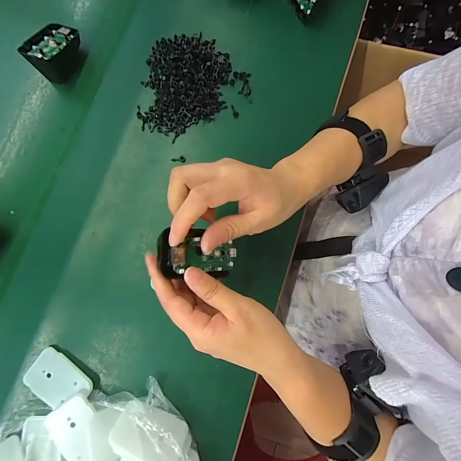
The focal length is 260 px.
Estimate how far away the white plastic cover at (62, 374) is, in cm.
26.8
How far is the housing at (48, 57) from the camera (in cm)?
32.8
